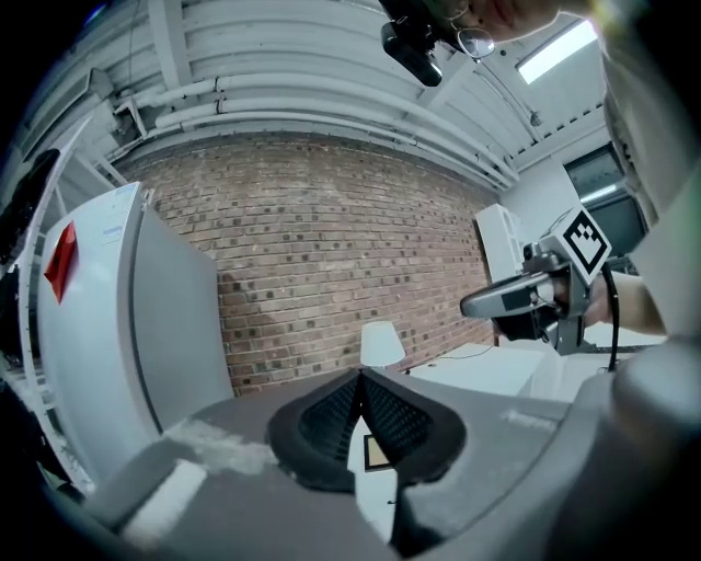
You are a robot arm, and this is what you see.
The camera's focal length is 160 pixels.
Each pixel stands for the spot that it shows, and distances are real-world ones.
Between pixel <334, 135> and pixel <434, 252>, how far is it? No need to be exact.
48 inches
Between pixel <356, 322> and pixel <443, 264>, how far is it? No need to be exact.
32 inches
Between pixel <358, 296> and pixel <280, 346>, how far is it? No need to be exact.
19 inches
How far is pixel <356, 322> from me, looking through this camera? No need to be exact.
35 inches
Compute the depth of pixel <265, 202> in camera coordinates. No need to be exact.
32 inches
